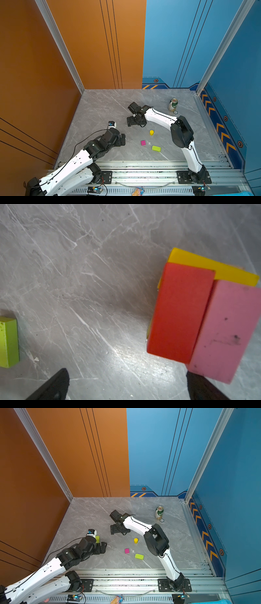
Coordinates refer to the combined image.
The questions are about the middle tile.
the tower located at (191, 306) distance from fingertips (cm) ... 6.8
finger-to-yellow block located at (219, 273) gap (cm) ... 9.8
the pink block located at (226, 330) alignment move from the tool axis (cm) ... 6.3 right; 4.1 up
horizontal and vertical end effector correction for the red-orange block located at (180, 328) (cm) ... 3.7 right; 3.9 up
